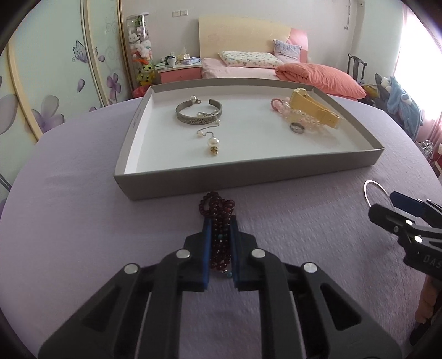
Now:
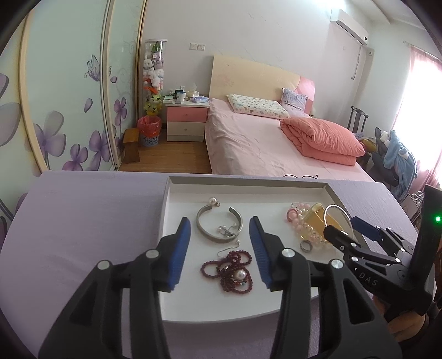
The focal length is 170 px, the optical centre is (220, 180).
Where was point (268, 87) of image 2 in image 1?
[259, 41]
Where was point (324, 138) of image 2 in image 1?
[320, 79]
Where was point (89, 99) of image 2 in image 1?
[81, 79]
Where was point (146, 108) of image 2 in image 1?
[140, 79]
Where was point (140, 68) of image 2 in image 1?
[126, 44]
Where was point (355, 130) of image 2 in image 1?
[355, 78]
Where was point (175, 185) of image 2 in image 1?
[158, 94]
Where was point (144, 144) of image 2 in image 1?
hidden
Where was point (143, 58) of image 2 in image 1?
[128, 34]
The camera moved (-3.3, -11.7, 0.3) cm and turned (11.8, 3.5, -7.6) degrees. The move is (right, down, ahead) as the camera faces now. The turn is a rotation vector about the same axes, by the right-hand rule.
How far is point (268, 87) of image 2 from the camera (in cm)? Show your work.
Match in image 1: (259, 41)
Lens distortion: too large to triangulate
Depth ≈ 185.9 cm
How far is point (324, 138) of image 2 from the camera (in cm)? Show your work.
Match in image 1: (320, 79)
Lens distortion: too large to triangulate
Depth ≈ 105.6 cm
